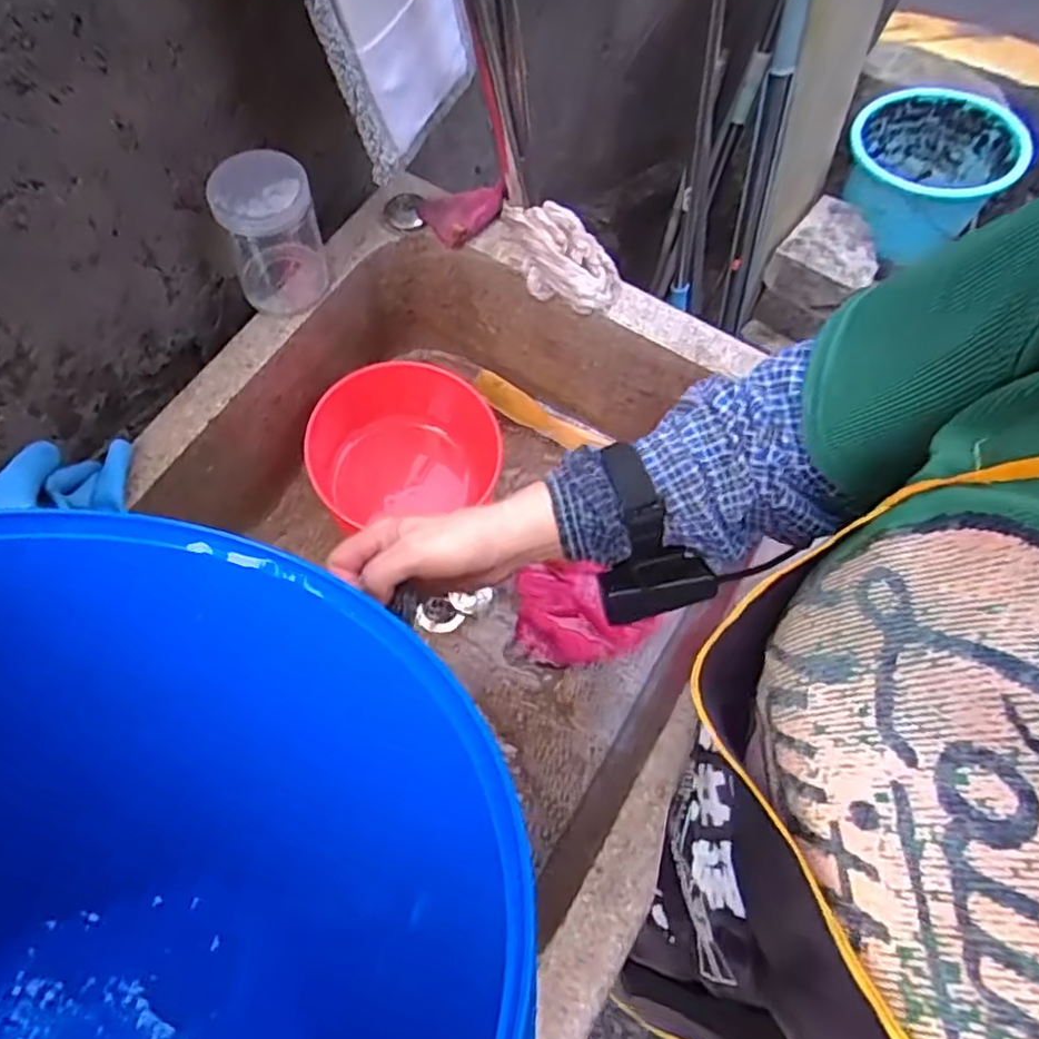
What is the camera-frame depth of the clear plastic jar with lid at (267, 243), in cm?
63.8
